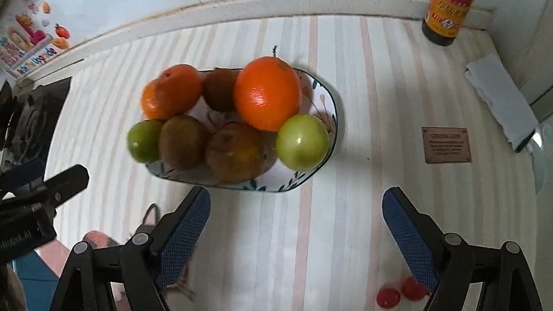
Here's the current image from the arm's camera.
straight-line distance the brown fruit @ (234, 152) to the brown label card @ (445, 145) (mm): 254
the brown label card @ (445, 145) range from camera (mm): 261
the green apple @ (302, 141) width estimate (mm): 50
